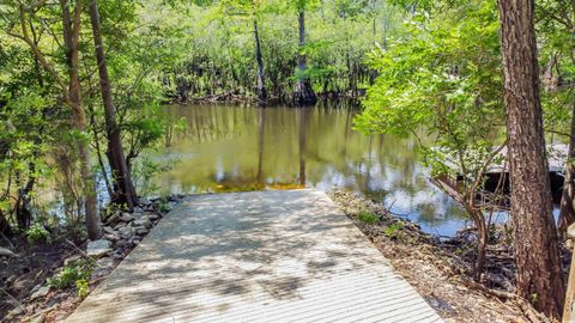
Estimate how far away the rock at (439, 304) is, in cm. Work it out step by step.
Endpoints: (423, 295), (454, 313)
True size ≈ 25.8 cm
Size in pixels = sqrt((454 - 423)^2 + (313 - 295)^2) = 36 px
Focal length ≈ 380 px
Depth = focal length * true size / size in pixels = 380 * 25.8 / 36 = 272.3 cm
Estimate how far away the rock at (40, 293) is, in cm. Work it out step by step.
Endpoints: (30, 295), (50, 289)
True size ≈ 18.7 cm
Size in pixels = sqrt((50 - 30)^2 + (295 - 289)^2) = 21 px
Depth = focal length * true size / size in pixels = 380 * 18.7 / 21 = 338.4 cm
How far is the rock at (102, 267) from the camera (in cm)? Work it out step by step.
Endpoints: (92, 277), (113, 258)
True size ≈ 27.6 cm
Size in pixels = sqrt((113 - 92)^2 + (277 - 258)^2) = 28 px
Depth = focal length * true size / size in pixels = 380 * 27.6 / 28 = 374.6 cm
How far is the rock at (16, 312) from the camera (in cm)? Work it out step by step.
Endpoints: (4, 318), (26, 309)
True size ≈ 19.8 cm
Size in pixels = sqrt((26 - 4)^2 + (318 - 309)^2) = 24 px
Depth = focal length * true size / size in pixels = 380 * 19.8 / 24 = 313.5 cm
